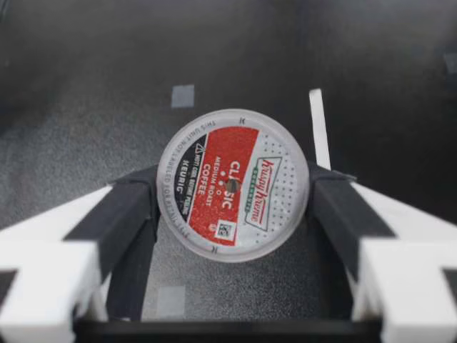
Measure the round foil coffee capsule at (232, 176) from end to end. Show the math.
True span ~ 3.7 cm
Endpoints: (232, 109), (232, 261)
Span in the image = 261 - 109 = 152 px
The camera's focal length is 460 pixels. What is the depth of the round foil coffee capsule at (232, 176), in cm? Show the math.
Depth = focal length * true span / span in the image = 460 * 3.7 / 152 = 11.2 cm
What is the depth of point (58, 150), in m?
0.362
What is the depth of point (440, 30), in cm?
35.1
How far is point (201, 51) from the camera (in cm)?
38.2
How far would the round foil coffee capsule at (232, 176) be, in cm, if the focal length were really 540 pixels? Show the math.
Depth = focal length * true span / span in the image = 540 * 3.7 / 152 = 13.1 cm
